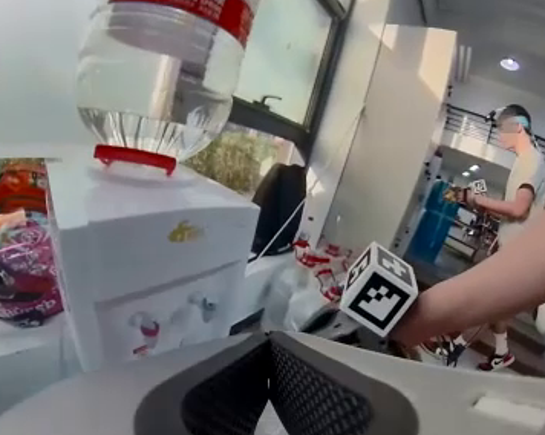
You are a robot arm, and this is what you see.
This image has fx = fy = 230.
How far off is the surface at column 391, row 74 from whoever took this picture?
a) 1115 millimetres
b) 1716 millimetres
a)
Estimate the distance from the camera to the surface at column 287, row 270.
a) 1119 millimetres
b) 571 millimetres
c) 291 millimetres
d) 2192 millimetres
a)
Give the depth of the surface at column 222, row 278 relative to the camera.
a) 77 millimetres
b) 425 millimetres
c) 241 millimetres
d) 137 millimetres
b)
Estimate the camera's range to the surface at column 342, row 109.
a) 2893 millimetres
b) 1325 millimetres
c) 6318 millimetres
b)
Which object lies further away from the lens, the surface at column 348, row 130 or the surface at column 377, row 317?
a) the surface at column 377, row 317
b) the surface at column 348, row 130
b)
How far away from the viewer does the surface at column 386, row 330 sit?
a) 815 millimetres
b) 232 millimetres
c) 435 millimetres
b)
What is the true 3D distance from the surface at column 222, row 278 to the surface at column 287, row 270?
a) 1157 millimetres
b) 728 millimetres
b)
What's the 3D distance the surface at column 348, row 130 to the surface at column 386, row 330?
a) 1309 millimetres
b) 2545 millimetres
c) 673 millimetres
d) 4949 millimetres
a)
